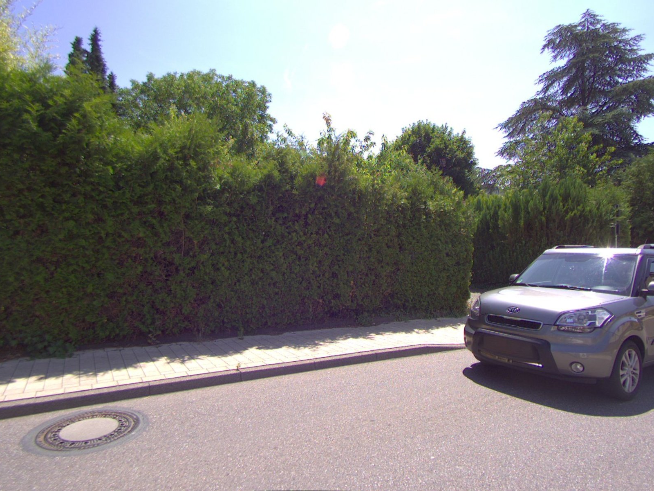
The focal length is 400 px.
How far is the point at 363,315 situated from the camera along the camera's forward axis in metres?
7.89

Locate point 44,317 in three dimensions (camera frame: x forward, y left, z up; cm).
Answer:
(499, 364, -89)

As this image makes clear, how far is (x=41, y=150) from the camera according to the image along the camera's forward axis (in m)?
4.94

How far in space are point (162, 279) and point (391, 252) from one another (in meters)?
4.46

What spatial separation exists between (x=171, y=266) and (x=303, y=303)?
7.65 ft

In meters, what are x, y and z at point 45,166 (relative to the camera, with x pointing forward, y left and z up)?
(4.95, 3.59, 0.97)

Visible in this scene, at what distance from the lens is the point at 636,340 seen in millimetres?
4549

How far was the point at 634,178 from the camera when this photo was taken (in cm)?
1758

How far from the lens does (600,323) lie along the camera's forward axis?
4600mm

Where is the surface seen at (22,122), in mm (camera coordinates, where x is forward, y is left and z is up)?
(4697, 3690, 1426)

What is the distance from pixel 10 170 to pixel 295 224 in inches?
160

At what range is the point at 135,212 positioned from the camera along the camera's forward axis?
6106 mm

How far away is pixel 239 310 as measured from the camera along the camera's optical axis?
21.3 ft

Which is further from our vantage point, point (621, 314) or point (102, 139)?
point (102, 139)

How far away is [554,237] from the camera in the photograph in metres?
13.2

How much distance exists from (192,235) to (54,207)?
1810 mm

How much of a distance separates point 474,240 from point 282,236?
10364mm

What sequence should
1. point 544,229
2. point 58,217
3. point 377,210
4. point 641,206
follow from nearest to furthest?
point 58,217, point 377,210, point 544,229, point 641,206

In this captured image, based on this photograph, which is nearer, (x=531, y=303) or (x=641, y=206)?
(x=531, y=303)

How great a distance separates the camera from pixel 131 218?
5512 mm

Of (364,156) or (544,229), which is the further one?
(544,229)

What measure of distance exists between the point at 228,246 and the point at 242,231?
343mm

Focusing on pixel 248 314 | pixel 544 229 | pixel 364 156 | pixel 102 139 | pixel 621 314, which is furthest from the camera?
pixel 544 229
